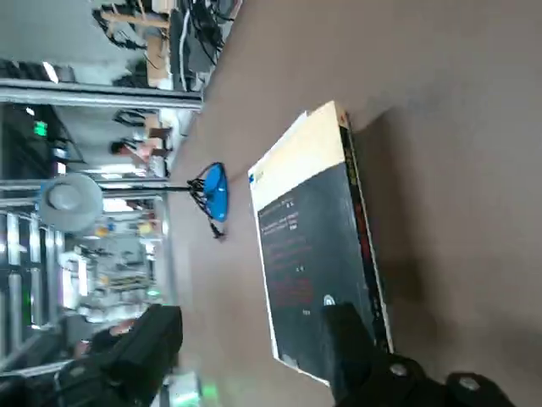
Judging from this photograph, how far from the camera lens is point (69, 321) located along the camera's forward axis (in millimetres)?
4181

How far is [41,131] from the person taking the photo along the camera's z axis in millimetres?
5285

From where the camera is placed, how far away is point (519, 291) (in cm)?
17.6

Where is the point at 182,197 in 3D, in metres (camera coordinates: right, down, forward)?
(-0.385, -0.038, 1.385)

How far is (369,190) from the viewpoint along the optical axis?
28.5 centimetres

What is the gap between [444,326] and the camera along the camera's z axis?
221 millimetres

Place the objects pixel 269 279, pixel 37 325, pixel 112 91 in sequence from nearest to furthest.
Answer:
pixel 269 279 → pixel 112 91 → pixel 37 325

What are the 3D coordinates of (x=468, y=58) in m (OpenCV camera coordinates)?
(0.117, -0.089, 0.195)

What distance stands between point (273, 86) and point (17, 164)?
6043mm

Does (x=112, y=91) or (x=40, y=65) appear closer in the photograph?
(x=112, y=91)

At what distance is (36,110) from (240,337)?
241.30 inches

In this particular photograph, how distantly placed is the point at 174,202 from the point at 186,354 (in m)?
0.75

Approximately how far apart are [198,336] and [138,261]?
385.5 centimetres

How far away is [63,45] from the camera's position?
15.648 feet

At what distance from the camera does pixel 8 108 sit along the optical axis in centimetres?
488.6

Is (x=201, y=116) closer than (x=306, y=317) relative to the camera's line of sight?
No

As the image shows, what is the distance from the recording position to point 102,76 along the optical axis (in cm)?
543.0

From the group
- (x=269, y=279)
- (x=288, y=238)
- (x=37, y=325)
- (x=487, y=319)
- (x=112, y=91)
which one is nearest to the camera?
(x=487, y=319)

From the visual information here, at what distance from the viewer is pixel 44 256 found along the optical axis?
4.26 meters

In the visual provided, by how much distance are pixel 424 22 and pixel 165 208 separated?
206.6 cm

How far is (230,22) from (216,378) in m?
0.91

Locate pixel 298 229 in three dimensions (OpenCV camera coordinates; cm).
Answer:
(2.2, 2.0, 28.7)

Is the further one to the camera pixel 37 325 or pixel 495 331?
pixel 37 325
